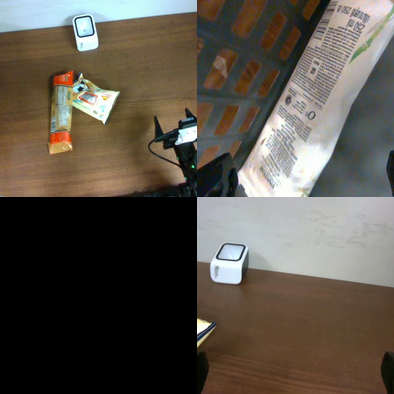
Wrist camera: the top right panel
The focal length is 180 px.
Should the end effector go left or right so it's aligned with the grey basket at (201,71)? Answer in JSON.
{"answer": "left"}
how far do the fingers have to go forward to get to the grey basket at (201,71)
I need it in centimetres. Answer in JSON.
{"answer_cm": 2.7}
